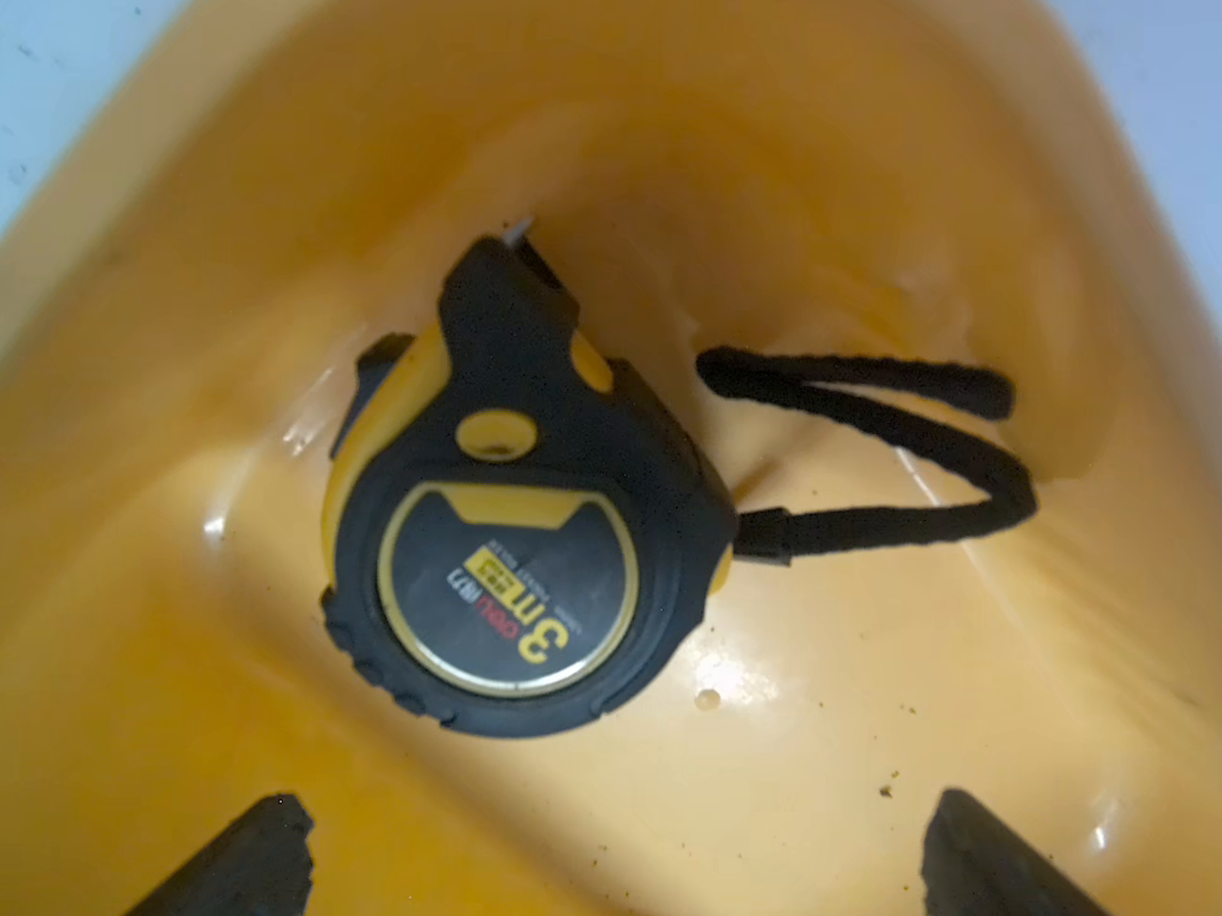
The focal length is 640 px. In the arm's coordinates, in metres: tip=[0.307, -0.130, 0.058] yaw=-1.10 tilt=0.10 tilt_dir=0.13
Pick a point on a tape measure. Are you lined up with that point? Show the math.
Tape measure: at (504, 540)
Spot straight below the gripper: (615, 731)
Gap right in the image ≈ -0.017 m
Gap up in the image ≈ 0.035 m
Image right, in the arm's axes = (cos(yaw), sin(yaw)) = (cos(-1.10), sin(-1.10)) = (0.454, -0.891)
Image up, in the arm's axes = (-sin(yaw), cos(yaw)) = (0.891, 0.454)
Move = gap right × image right + gap up × image up = -0.017 × (0.454, -0.891) + 0.035 × (0.891, 0.454) = (0.023, 0.031) m
Target = tip + move = (0.307, -0.130) + (0.023, 0.031) = (0.330, -0.099) m
Length of the move = √(0.023² + 0.031²) = 0.039 m
Lined up (within 0.02 m)? 0.039 ≥ 0.02, so no
